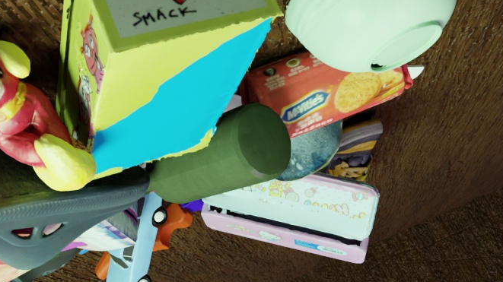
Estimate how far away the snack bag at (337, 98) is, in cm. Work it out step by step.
Edges: (240, 93), (413, 68)
True span ≈ 17.2 cm
Span in pixels = √((413 − 240)² + (93 − 68)²) = 175 px
Focal length ≈ 700 px
Distance from the camera = focal length × true span ÷ span in pixels = 700 × 17.2 ÷ 175 = 68.8 cm
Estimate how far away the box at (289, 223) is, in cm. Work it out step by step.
Edges: (202, 200), (368, 240)
True span ≈ 21.1 cm
Span in pixels = √((368 − 202)² + (240 − 200)²) = 171 px
Distance from the camera = focal length × true span ÷ span in pixels = 700 × 21.1 ÷ 171 = 86.4 cm
